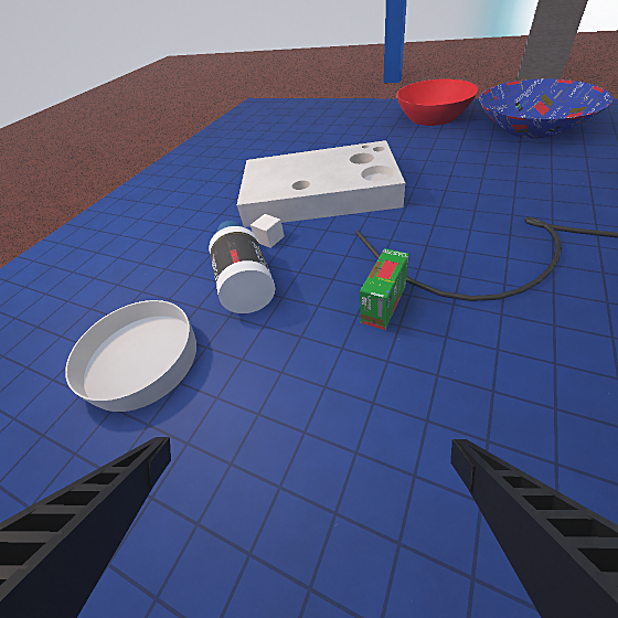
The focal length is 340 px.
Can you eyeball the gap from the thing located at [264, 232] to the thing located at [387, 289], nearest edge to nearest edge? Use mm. 149 millimetres
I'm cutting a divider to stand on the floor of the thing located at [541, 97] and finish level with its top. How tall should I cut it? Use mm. 42 millimetres
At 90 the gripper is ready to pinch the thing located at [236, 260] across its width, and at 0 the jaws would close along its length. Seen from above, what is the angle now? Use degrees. 71°
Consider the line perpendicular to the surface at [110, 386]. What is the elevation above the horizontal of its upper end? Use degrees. 90°
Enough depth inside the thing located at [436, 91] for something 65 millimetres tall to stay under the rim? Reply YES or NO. NO
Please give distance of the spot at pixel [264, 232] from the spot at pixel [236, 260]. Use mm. 98 millimetres
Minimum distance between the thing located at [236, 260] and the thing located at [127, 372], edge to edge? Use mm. 34 millimetres
